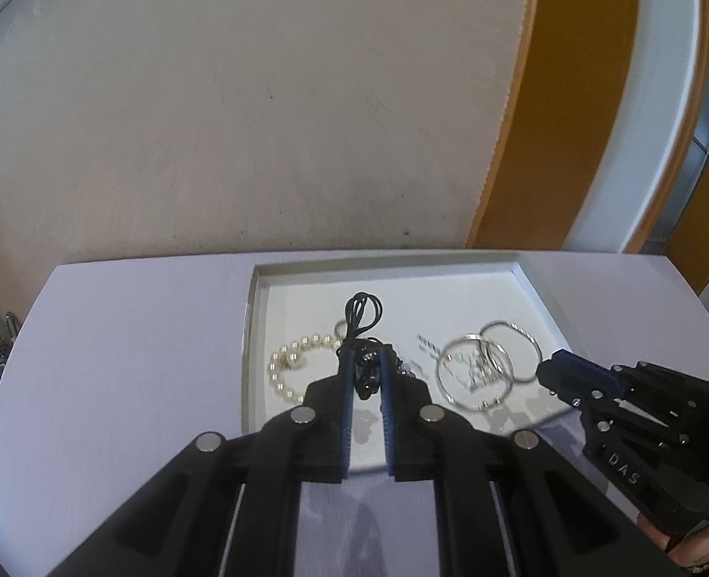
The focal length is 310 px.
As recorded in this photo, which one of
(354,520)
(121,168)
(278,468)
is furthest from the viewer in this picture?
(121,168)

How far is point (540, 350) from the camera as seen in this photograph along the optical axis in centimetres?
26.0

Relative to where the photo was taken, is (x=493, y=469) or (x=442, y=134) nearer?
(x=493, y=469)

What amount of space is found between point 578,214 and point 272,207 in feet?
1.337

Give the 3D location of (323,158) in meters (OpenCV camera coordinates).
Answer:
(-0.032, -0.130, 0.289)

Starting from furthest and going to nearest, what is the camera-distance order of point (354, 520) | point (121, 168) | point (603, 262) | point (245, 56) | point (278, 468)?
point (603, 262) → point (121, 168) → point (245, 56) → point (354, 520) → point (278, 468)

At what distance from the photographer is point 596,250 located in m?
0.413

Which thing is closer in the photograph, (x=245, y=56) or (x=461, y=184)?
(x=245, y=56)

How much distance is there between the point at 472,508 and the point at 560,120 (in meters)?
0.363

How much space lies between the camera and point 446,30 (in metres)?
0.197

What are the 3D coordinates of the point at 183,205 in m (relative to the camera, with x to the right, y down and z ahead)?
(-0.196, -0.093, 0.304)

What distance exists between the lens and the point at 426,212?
1.143ft

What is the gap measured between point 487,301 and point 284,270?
21.1 centimetres

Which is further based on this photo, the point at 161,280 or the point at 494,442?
the point at 161,280

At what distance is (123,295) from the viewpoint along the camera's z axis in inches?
11.04

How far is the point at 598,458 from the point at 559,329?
0.212 metres

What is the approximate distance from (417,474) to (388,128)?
28.9 cm

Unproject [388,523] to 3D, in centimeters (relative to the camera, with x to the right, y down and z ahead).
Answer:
(2.1, 15.7, 16.1)

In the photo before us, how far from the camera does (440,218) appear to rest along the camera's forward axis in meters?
0.355

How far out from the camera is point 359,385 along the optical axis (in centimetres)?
12.8

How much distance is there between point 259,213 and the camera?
327mm

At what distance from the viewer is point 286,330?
26.7cm

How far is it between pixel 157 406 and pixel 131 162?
9.95 inches
